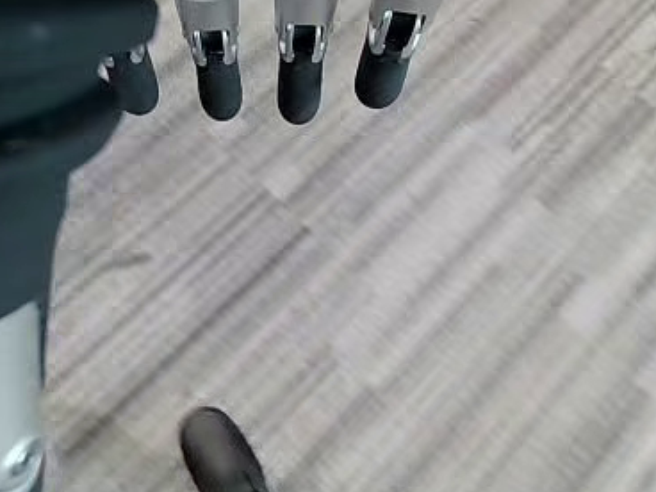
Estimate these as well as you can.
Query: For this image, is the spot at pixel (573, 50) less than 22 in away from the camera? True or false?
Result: false
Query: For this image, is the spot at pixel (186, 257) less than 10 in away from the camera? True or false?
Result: false
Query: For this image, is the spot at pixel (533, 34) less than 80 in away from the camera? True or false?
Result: true
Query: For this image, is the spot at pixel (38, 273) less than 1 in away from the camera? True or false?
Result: false
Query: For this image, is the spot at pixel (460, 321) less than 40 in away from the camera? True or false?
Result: true
